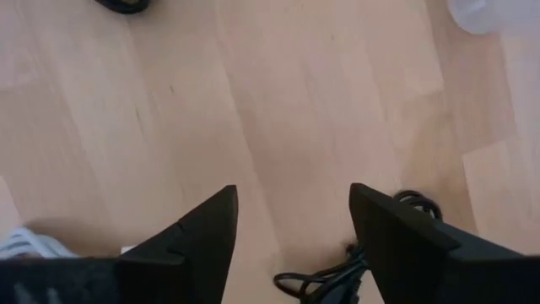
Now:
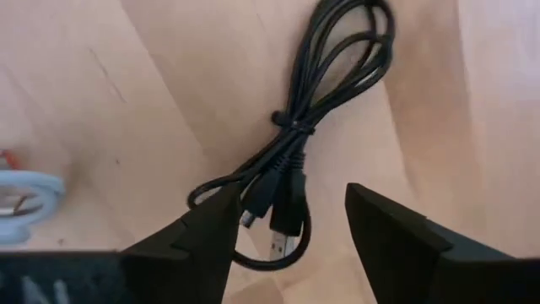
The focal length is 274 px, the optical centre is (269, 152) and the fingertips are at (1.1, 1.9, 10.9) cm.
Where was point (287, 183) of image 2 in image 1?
[347, 299]
